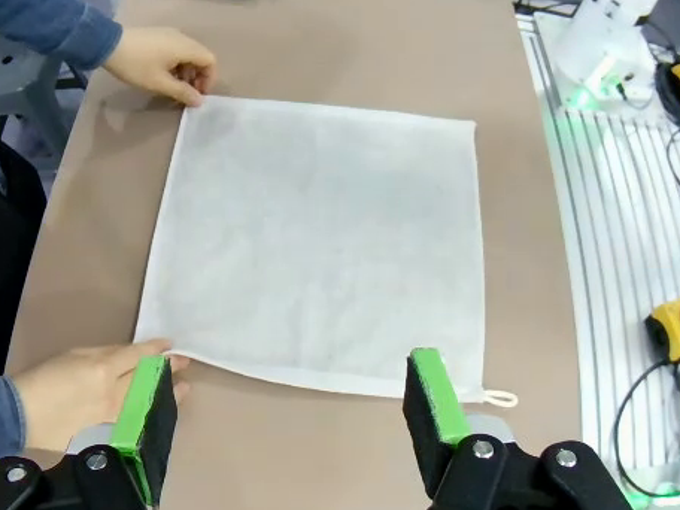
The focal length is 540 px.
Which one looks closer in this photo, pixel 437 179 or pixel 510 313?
pixel 510 313

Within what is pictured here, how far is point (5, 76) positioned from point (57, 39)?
98.6 cm

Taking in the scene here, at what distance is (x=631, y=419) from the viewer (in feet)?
2.155

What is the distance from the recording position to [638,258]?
0.761 metres

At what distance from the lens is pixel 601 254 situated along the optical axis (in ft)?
2.488

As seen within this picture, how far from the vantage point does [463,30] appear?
724 mm

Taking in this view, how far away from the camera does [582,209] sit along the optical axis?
787mm

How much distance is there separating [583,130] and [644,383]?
43.1cm

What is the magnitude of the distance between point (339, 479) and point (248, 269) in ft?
0.751

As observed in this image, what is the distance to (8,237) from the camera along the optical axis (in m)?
0.503

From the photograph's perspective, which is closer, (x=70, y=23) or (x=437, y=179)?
(x=70, y=23)

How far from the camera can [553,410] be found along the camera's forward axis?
518 mm

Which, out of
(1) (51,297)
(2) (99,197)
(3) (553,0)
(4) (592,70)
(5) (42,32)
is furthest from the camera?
(3) (553,0)

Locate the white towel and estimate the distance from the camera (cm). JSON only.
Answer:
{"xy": [321, 236], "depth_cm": 57.2}

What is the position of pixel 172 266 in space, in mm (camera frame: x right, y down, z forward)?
(-173, 12, 543)

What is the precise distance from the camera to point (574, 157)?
2.708ft

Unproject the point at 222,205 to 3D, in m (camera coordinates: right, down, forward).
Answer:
(-0.127, -0.054, 0.576)

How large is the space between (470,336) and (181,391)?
29.3 centimetres
